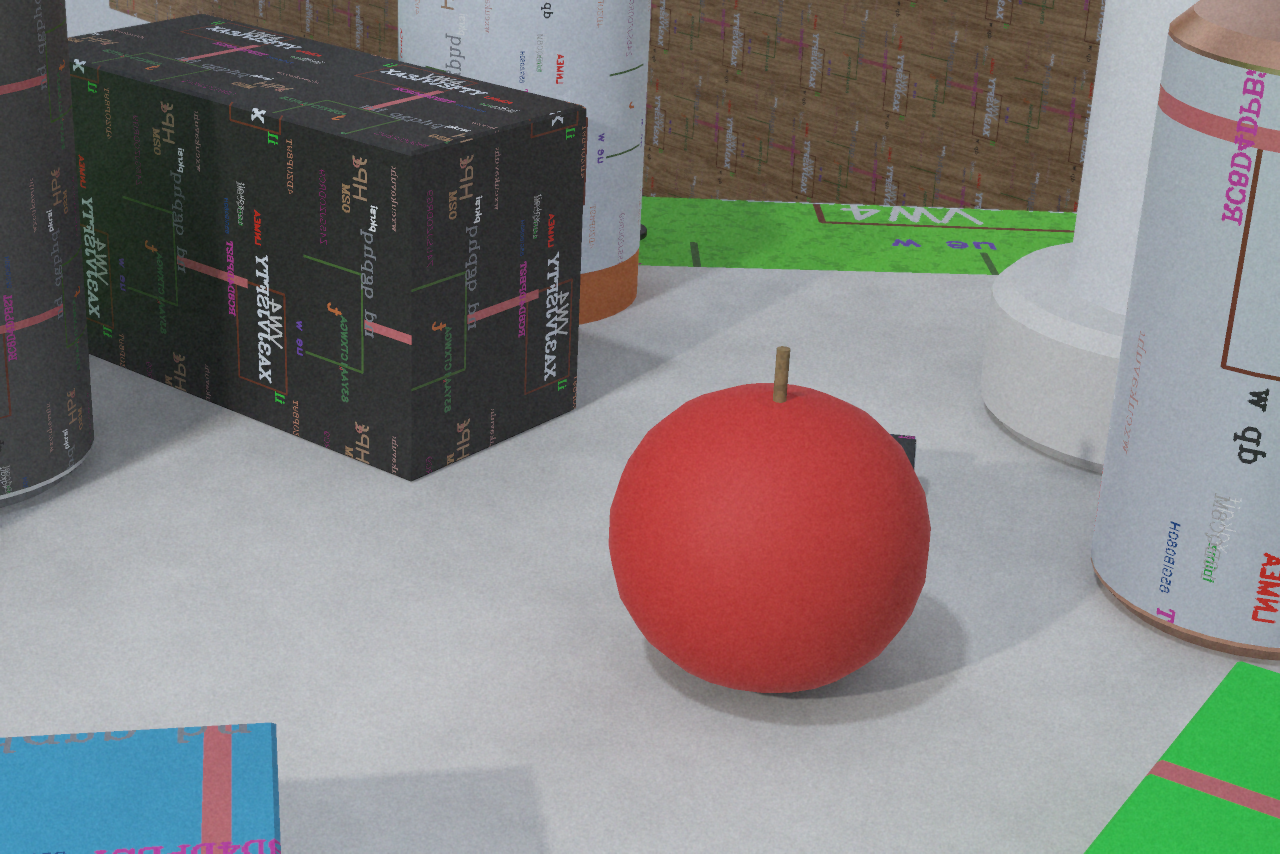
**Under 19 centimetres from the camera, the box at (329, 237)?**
No

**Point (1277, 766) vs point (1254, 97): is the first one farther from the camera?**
No

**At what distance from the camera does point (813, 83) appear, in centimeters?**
352.7 centimetres

